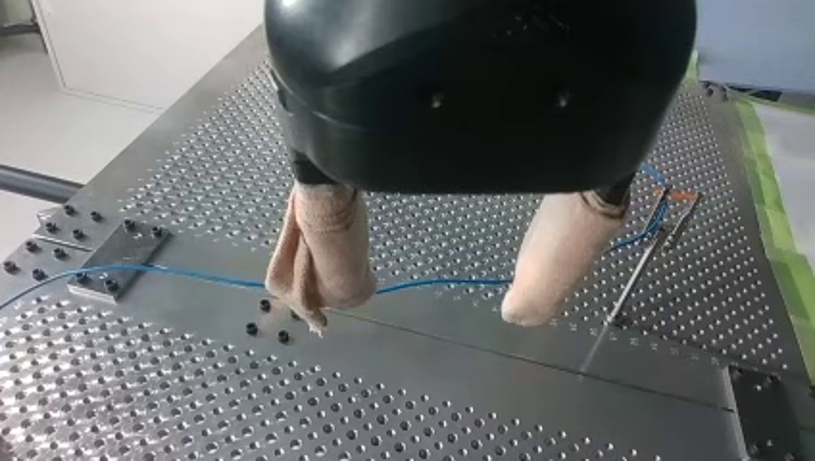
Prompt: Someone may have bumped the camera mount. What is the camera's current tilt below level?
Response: 41°

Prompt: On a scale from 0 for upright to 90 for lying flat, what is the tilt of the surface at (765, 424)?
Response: 87°

